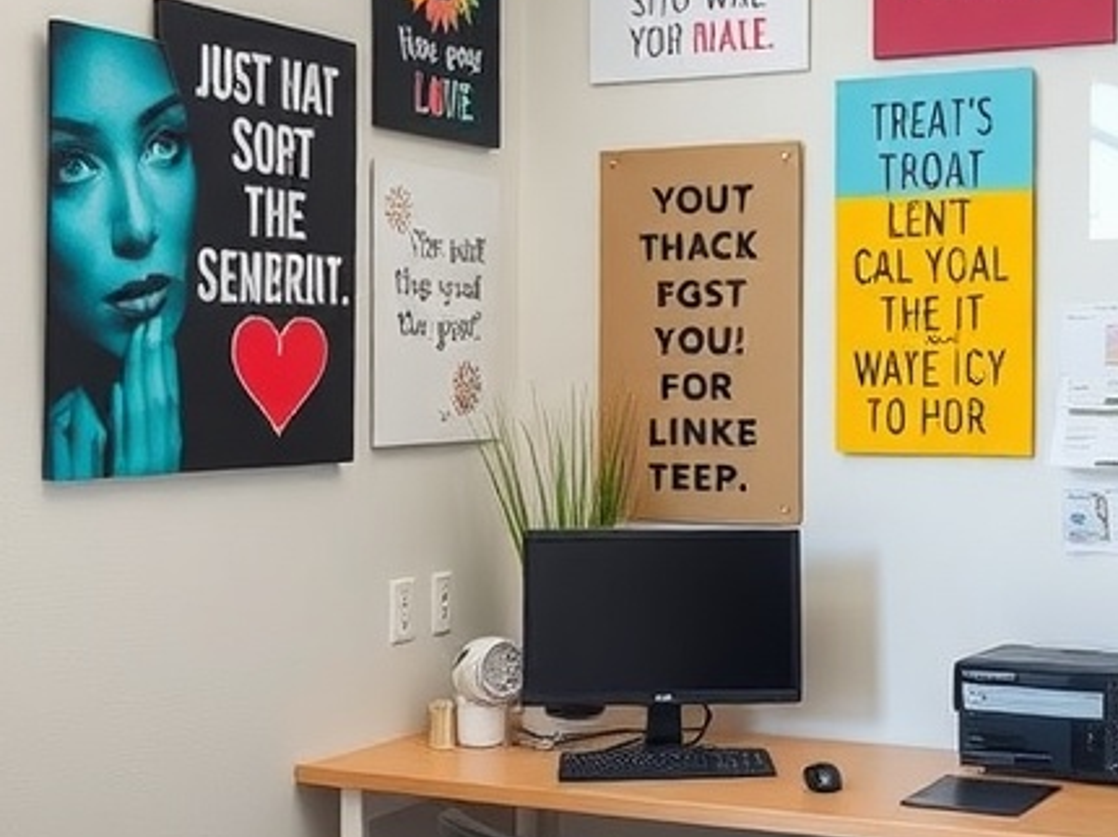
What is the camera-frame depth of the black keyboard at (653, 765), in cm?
315.0
